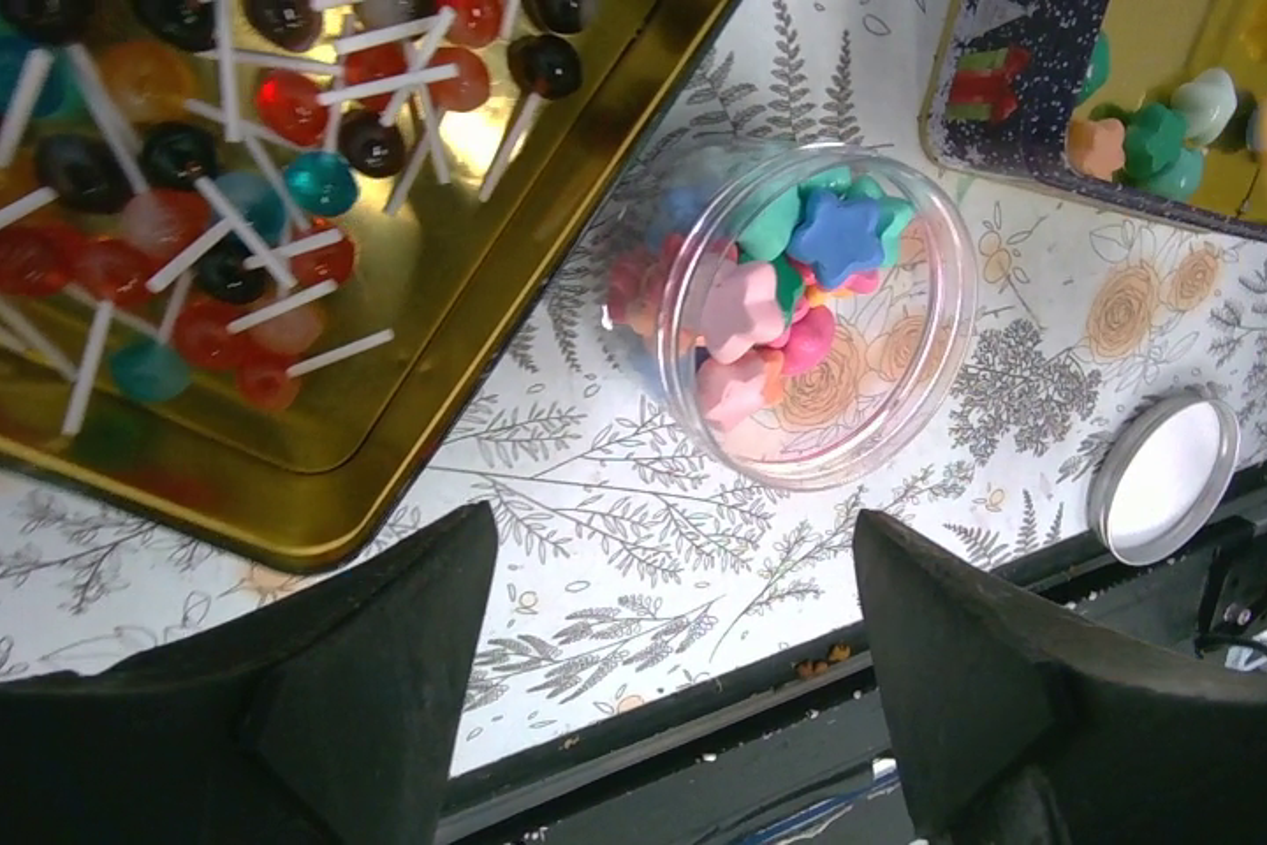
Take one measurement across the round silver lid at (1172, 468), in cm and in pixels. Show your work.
Physical size: about 8.7 cm
Edge pixels: (1106, 543), (1227, 406)
Apparent size = sqrt((1227 - 1106)^2 + (543 - 406)^2) = 183 px
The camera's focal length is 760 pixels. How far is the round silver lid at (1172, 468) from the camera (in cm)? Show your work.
Distance from the camera = focal length * physical size / apparent size = 760 * 8.7 / 183 = 36.1 cm
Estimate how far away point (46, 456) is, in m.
0.137
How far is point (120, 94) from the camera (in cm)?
14.7
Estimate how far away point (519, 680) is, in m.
0.256
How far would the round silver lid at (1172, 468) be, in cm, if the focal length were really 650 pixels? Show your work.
Distance from the camera = focal length * physical size / apparent size = 650 * 8.7 / 183 = 30.9 cm
